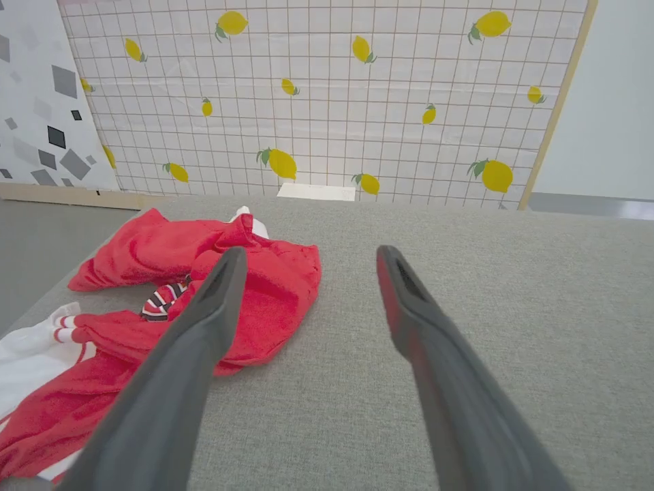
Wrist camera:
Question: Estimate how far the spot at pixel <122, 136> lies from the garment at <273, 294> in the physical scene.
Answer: Around 97.5 cm

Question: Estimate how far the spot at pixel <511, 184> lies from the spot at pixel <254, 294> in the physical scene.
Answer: Around 90.0 cm

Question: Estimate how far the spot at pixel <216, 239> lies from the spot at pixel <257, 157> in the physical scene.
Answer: Around 73.6 cm

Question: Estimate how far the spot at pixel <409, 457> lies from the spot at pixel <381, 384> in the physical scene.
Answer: Around 4.6 cm

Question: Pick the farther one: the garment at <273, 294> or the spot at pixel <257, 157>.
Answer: The spot at pixel <257, 157>

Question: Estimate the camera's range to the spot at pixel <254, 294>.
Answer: Around 24.2 cm

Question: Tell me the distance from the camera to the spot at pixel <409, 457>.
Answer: Around 19.9 cm

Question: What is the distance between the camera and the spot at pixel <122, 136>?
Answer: Around 93.7 cm

